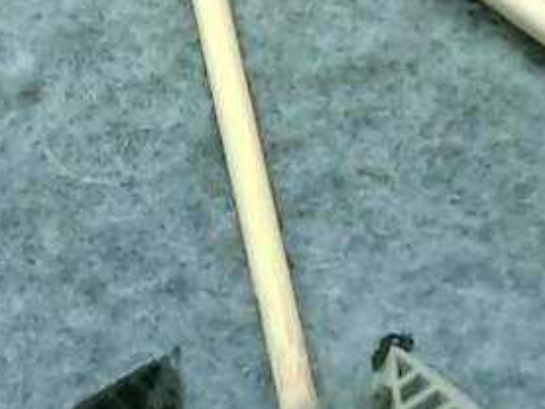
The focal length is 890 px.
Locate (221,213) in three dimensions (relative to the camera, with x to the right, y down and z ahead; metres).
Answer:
(-0.008, 0.001, 0.138)

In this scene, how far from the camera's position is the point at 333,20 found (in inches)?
5.57

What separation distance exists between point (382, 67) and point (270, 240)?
0.105 feet

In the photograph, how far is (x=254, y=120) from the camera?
0.140 meters

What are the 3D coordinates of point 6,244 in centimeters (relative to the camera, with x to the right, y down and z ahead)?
(-4.3, 0.6, 14.0)

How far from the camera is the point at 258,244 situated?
13.5 cm

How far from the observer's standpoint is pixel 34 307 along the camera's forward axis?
5.44 inches

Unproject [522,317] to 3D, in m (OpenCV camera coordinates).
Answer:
(0.036, 0.017, 0.133)

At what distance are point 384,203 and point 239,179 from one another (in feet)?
0.074

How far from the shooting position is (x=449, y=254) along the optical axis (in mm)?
135

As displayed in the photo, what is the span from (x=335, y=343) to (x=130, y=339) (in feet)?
0.104

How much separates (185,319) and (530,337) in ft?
0.167

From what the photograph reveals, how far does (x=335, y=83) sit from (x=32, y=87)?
49 mm

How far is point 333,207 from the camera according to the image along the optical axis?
0.137 meters

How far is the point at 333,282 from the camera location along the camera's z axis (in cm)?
13.6

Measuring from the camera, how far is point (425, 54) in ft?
0.457

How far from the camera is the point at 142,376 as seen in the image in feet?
0.398
